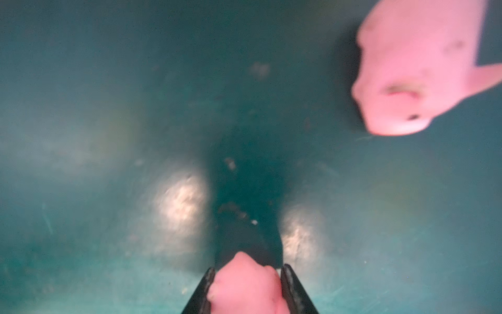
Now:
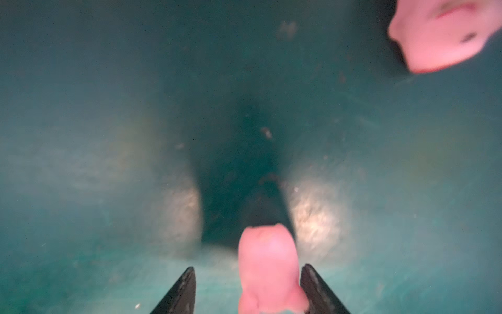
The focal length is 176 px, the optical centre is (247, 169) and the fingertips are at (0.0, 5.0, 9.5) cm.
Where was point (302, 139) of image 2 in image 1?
[265, 175]
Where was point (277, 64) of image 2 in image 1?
[246, 100]
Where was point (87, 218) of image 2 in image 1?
[24, 223]
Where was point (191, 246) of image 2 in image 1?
[140, 265]
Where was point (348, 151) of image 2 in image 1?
[309, 192]
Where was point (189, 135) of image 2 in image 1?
[150, 153]
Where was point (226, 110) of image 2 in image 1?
[191, 135]
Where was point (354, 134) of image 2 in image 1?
[315, 178]
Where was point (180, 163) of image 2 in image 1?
[137, 180]
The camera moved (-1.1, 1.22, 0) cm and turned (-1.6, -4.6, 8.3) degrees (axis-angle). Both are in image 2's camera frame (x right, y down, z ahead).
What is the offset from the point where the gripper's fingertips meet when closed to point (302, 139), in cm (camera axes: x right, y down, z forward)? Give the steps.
Match in image 1: (265, 175)
Lens distortion: small, but non-square pixels can throw off triangulation
Depth ≈ 8.7 cm
Right of the camera = (x - centre x) · depth / focal length = (302 - 247) · 8.7 / 176 = 2.7 cm
Down from the camera = (y - centre y) · depth / focal length = (139 - 169) · 8.7 / 176 = -1.5 cm
From the fingertips = (right, down, depth) - fingertips = (2.7, -1.5, 8.7) - (0.0, 5.0, 9.5) = (2.7, -6.5, -0.8) cm
Between the fingers? no
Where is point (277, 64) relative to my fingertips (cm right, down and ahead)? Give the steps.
Match in image 1: (246, 100)
Lens distortion: small
Without the rotation = (246, 100) rotated by (1.6, 4.6, -8.3) degrees = (250, 94)
Disparity in y = 94 - 64 = 30 px
Pixels from centre = 94 - 169 = -75 px
Depth = (focal length · move down - pixels from centre · move ahead) / disparity = (176 · 1.22 - (-75) · 0) / 30 = (214.72 - 0) / 30 = 214.72 / 30 = 7.2 cm
Right of the camera ≈ 1.2 cm
Down from the camera ≈ -4.0 cm
From the fingertips = (right, down, depth) - fingertips = (1.2, -4.0, 7.2) - (0.0, 5.0, 9.5) = (1.2, -9.0, -2.3) cm
Between the fingers? no
